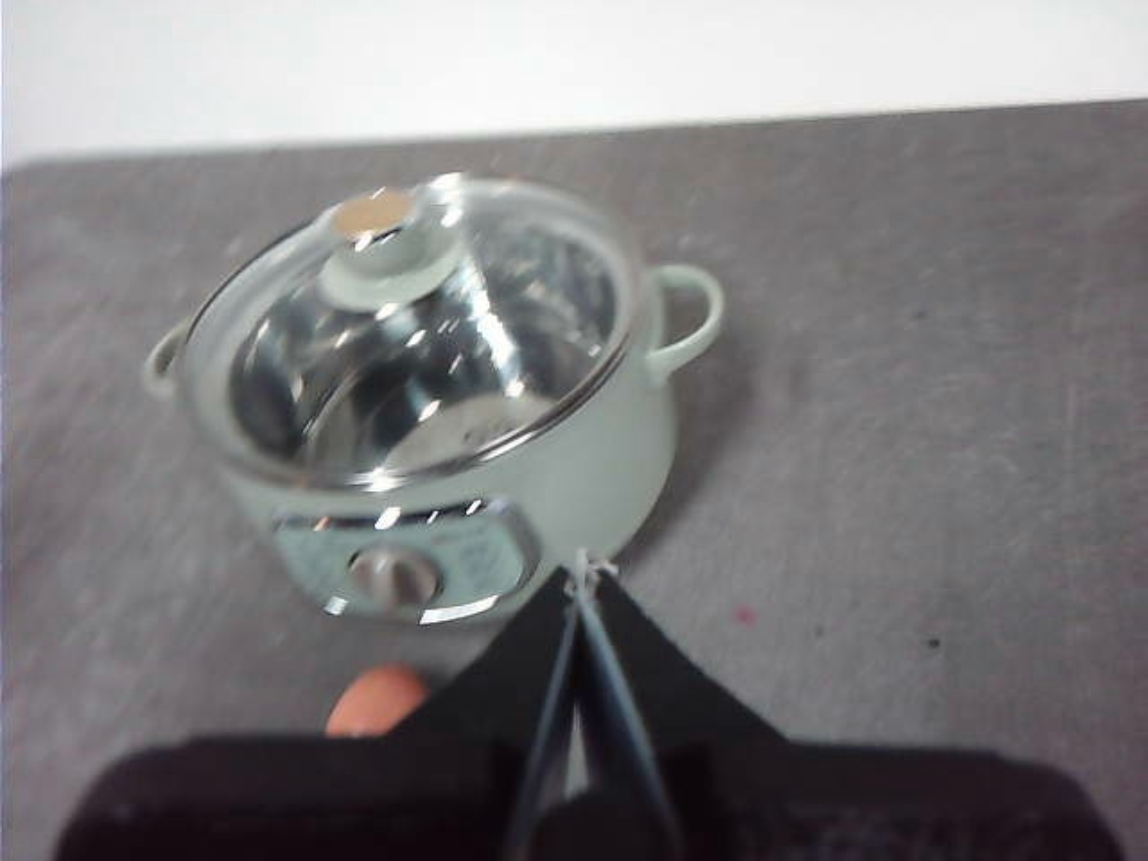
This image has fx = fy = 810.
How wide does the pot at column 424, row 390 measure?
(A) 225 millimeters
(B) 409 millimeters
A
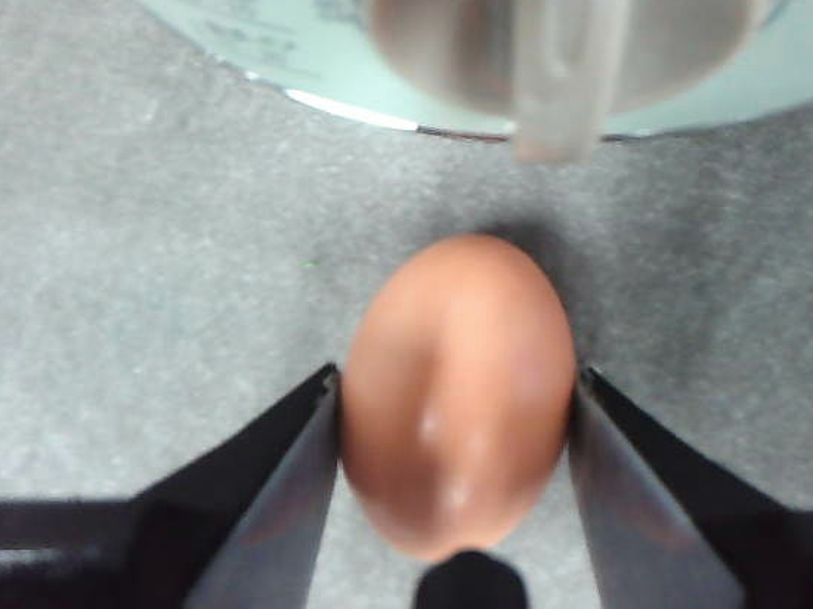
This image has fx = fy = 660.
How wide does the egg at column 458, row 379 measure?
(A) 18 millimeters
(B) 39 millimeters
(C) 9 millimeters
B
